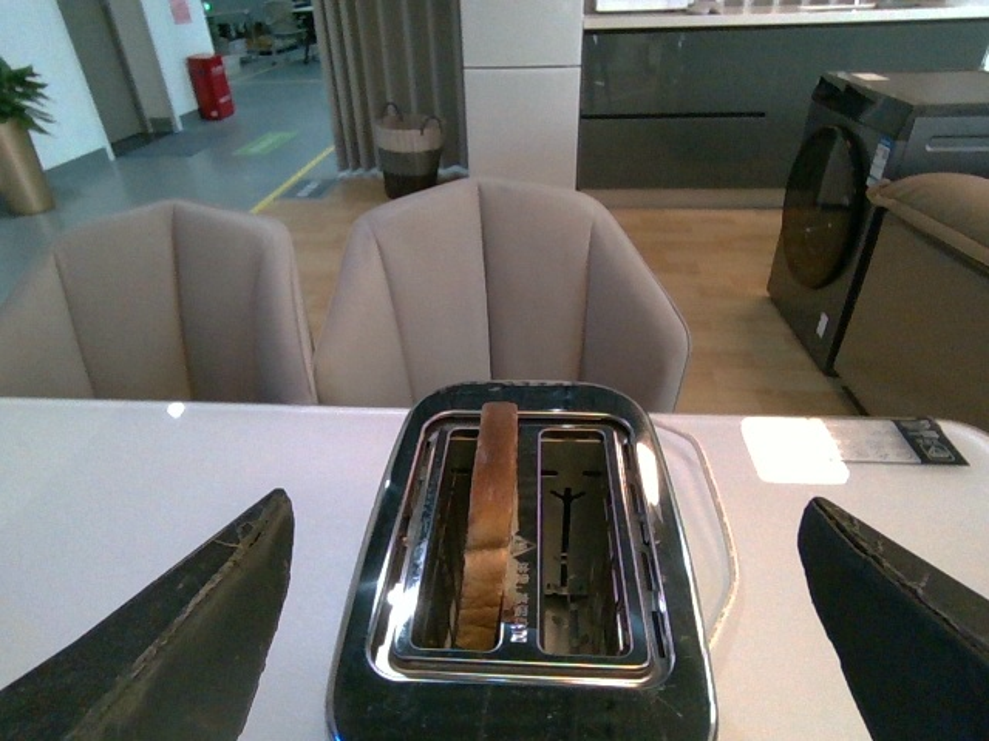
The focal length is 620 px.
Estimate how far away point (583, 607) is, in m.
0.439
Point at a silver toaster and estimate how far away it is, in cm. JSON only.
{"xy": [510, 700], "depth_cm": 22.6}
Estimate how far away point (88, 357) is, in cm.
85.4
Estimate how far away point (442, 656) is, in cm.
24.4
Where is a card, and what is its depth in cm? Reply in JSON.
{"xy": [866, 445], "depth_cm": 63.8}
